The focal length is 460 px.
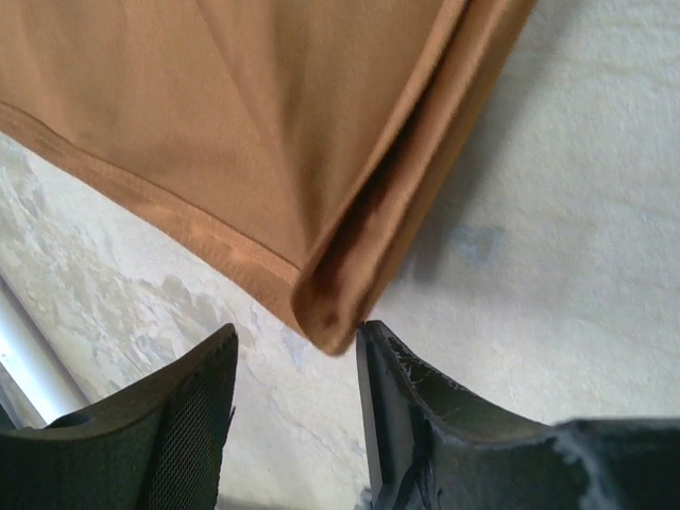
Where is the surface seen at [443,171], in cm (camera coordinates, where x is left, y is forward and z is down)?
(-3.0, 13.3, -2.4)

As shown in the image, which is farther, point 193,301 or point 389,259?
point 193,301

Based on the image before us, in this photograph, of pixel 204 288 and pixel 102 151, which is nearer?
pixel 102 151

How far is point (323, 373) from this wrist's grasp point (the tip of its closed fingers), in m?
0.07

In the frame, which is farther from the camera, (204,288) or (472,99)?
(204,288)

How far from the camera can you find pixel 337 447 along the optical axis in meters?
0.24

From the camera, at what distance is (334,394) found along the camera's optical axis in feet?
0.71

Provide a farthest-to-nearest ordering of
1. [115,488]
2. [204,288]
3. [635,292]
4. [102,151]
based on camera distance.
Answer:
[204,288] > [102,151] > [635,292] > [115,488]

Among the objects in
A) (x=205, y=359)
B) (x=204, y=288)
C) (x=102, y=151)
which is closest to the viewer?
(x=205, y=359)

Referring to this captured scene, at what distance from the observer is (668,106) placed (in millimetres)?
110

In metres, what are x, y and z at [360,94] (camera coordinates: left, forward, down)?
(-0.006, 0.130, -0.046)

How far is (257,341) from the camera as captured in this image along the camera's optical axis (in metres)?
0.22

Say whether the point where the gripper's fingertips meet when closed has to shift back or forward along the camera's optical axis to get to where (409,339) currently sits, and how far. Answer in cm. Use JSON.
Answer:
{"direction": "forward", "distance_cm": 3.2}

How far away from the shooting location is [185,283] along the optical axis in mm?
224

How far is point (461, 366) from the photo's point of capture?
0.17m

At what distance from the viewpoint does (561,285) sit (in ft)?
0.47

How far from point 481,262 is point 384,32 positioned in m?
0.08

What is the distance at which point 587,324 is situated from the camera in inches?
5.70

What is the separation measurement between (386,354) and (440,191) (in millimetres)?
56

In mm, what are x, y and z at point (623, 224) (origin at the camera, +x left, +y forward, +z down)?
(-78, 127, -8)

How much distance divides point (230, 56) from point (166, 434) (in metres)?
0.11

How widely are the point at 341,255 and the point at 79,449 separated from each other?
108 millimetres

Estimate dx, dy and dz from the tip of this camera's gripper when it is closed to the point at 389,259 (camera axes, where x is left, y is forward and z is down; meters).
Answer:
(-0.028, 0.000, -0.025)

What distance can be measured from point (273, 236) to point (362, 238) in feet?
0.14

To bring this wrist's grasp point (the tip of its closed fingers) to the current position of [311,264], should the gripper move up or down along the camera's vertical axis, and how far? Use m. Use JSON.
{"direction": "up", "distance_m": 0.023}

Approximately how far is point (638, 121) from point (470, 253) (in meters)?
0.06

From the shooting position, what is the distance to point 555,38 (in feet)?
0.37
